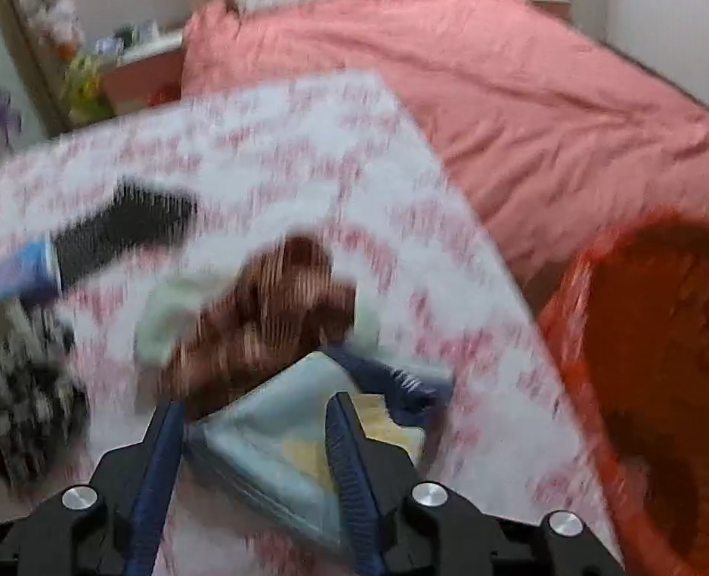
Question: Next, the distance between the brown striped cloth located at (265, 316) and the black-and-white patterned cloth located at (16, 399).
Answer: 11.4 cm

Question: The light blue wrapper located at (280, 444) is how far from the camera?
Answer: 12.4 cm

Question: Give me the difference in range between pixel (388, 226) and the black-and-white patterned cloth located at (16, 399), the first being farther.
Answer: 12.5 cm

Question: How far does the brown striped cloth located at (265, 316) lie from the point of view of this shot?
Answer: 17.2 cm

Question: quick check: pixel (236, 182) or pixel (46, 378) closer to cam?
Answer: Pixel (46, 378)

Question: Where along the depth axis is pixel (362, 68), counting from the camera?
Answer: 116.8 cm

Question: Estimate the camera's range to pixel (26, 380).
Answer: 15.8 cm

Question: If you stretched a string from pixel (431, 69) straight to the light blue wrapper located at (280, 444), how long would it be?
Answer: 121.7 cm

